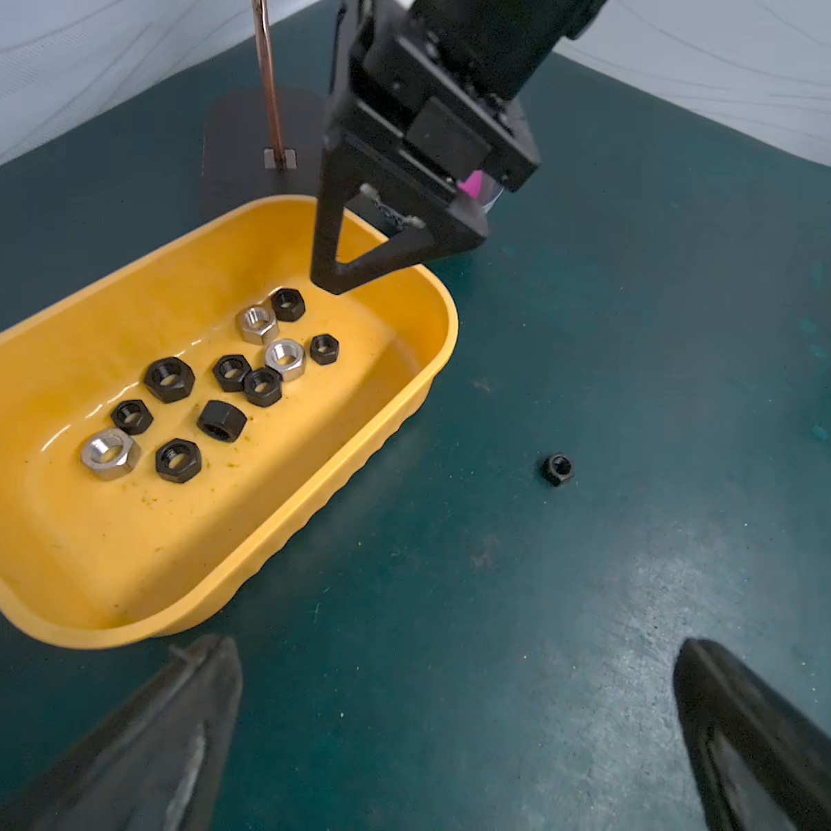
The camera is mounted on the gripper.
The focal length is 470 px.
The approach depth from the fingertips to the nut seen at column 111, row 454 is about 6.3 in.
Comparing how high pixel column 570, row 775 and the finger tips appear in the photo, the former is lower.
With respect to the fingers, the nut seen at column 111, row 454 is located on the left.
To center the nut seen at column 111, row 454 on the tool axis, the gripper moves 7.7 in to the left and 2.2 in down.
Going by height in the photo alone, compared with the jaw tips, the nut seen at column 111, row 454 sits higher.
